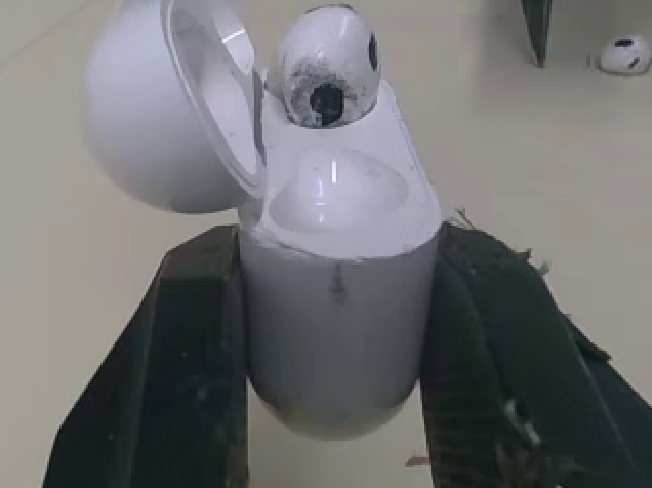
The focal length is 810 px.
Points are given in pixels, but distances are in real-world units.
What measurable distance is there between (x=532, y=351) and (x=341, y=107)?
0.033m

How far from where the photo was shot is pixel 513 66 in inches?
12.62

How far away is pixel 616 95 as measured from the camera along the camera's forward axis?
303mm

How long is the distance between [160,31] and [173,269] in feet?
0.077

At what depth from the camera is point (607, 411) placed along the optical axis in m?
0.067

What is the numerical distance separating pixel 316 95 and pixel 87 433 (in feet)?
0.138

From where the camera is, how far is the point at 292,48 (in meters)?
0.087

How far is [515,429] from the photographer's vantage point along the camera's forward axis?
6.5 cm

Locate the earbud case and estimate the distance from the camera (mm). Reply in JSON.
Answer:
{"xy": [341, 271], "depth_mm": 76}

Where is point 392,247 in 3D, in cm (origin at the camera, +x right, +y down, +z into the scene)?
(0.6, 0.0, 7.6)

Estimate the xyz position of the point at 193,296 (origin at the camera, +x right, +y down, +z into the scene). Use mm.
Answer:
(-12, 5, 74)

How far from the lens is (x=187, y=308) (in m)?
0.072

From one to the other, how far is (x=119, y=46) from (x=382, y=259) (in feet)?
0.108

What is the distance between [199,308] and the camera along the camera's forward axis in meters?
0.072

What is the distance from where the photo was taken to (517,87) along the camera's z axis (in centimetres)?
30.8
